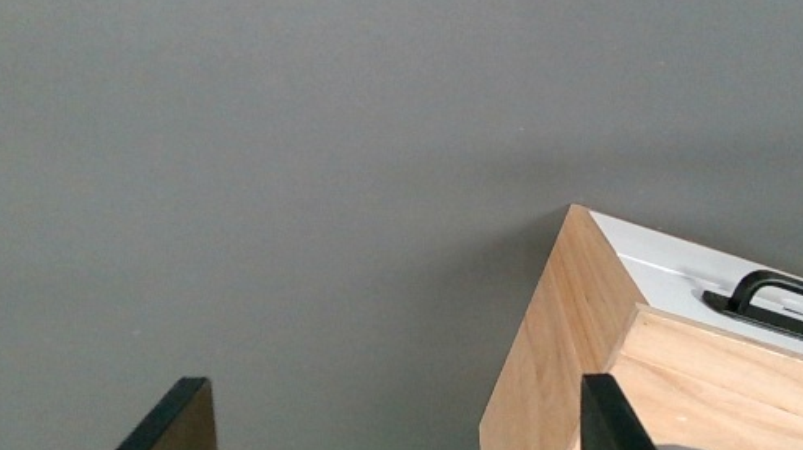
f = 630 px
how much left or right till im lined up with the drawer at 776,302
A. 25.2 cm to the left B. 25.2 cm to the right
B

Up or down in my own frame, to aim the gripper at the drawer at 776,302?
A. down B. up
A

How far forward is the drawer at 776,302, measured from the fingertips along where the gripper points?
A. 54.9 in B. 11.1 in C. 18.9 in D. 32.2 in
B

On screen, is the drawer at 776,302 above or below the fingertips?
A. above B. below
A

